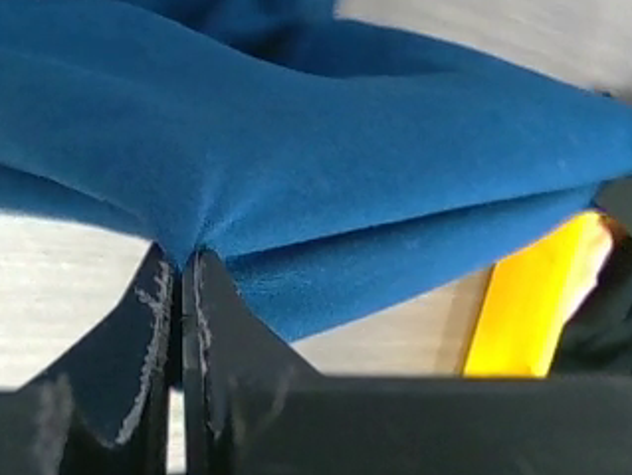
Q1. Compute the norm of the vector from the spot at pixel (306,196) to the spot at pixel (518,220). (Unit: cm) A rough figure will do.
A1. 10 centimetres

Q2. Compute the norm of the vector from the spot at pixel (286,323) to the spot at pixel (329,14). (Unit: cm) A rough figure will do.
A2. 23 centimetres

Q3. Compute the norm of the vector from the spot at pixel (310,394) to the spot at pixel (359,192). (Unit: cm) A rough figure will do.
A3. 15 centimetres

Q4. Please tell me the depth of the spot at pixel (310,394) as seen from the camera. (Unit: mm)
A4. 36 millimetres

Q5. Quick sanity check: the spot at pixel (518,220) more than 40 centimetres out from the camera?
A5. No

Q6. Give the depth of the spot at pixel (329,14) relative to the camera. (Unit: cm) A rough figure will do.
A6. 37 centimetres

